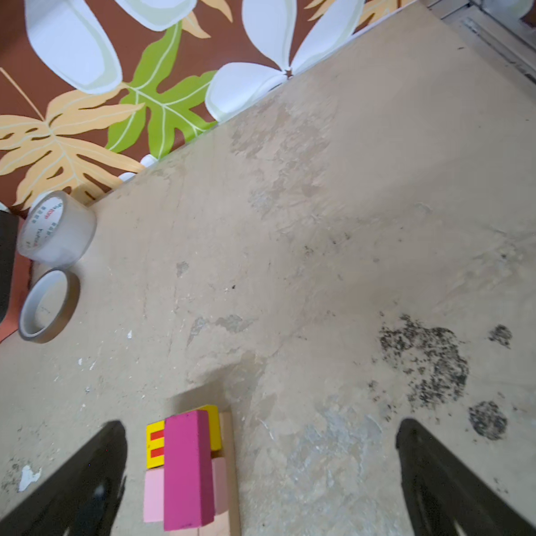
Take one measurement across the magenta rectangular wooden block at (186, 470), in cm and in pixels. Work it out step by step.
Physical size ≈ 3.2 cm
Edges: (164, 470), (211, 470)
Size in the image = 211 - 164 = 47 px
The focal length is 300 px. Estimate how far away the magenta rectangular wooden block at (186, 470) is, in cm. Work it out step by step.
Distance = focal length × physical size / size in the image = 300 × 3.2 / 47 = 20.4 cm
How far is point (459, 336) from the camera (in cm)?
19.7
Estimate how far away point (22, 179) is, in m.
0.450
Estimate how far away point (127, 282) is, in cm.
35.6
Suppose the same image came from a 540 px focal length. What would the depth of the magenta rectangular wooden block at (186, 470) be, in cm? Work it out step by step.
Distance = focal length × physical size / size in the image = 540 × 3.2 / 47 = 36.8 cm
